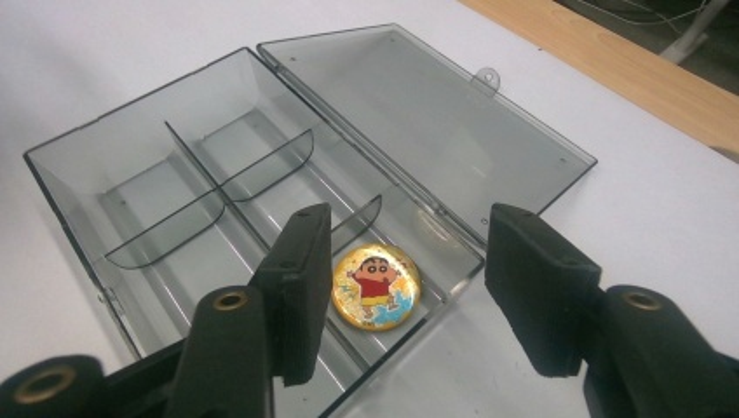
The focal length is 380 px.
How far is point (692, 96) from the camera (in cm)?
29.5
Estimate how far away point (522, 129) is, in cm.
24.9
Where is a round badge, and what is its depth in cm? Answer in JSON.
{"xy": [375, 293], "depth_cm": 18.1}
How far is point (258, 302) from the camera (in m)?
0.067
